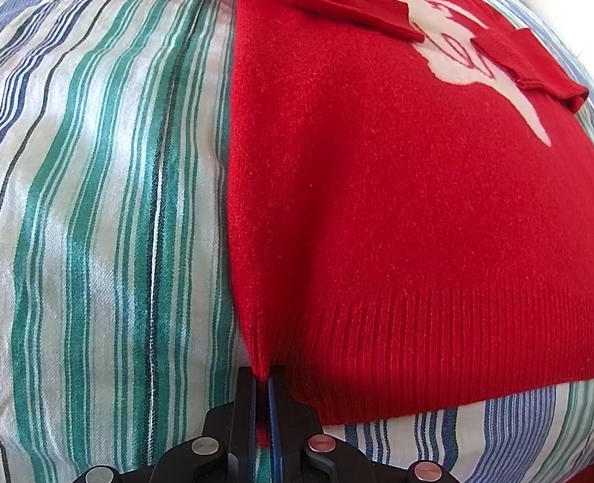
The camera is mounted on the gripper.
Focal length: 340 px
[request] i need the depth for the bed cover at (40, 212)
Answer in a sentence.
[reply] The depth of the bed cover at (40, 212) is 9.5 cm.
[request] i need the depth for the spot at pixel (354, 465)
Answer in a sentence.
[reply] The depth of the spot at pixel (354, 465) is 6.3 cm.
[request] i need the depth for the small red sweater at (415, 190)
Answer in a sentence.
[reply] The depth of the small red sweater at (415, 190) is 13.0 cm.
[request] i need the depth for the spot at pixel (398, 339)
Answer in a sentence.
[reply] The depth of the spot at pixel (398, 339) is 10.7 cm.
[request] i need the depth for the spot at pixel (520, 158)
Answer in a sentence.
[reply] The depth of the spot at pixel (520, 158) is 16.0 cm.
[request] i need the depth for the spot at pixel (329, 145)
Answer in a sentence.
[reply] The depth of the spot at pixel (329, 145) is 12.6 cm.
